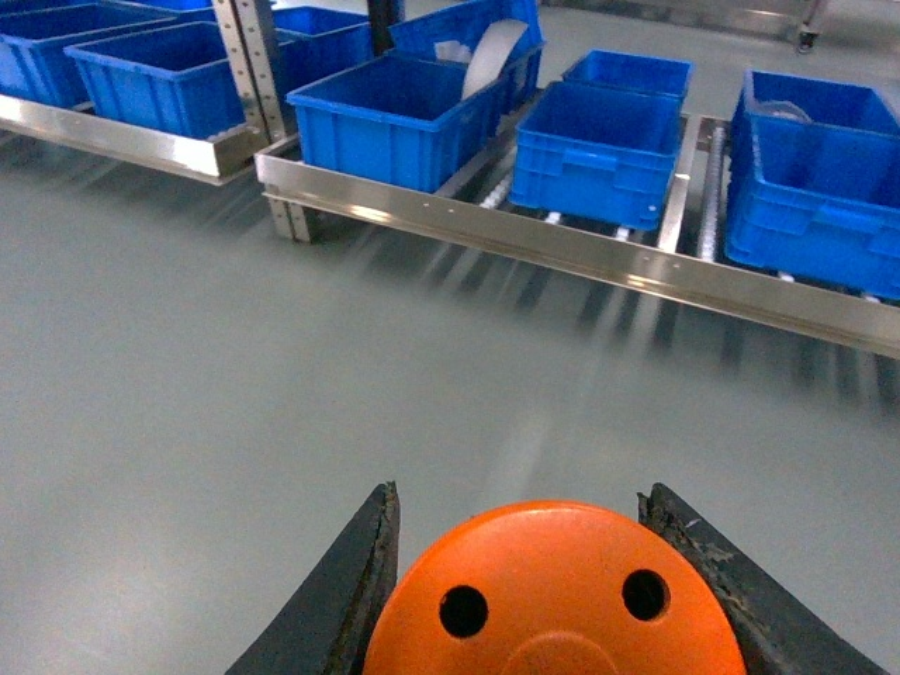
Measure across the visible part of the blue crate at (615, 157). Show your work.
Actual size ~ 30.4 cm
Edge pixels: (518, 143), (674, 166)
Size in the image = sqrt((674 - 518)**2 + (166 - 143)**2) = 158 px
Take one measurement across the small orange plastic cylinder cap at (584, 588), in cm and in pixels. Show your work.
Actual size ~ 3.9 cm
Edge pixels: (397, 588), (708, 588)
Size in the image = 708 - 397 = 311 px
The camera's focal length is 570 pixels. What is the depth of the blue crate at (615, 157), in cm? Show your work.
Distance from the camera = focal length * actual size / size in the image = 570 * 30.4 / 158 = 109.7 cm
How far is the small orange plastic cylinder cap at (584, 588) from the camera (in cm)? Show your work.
Distance from the camera = focal length * actual size / size in the image = 570 * 3.9 / 311 = 7.1 cm
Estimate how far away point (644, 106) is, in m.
1.40
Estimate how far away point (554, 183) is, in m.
1.17
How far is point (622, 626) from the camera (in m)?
0.07
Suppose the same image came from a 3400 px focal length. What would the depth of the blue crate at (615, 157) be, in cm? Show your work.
Distance from the camera = focal length * actual size / size in the image = 3400 * 30.4 / 158 = 654.2 cm
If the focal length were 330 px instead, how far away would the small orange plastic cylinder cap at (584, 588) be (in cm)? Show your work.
Distance from the camera = focal length * actual size / size in the image = 330 * 3.9 / 311 = 4.1 cm
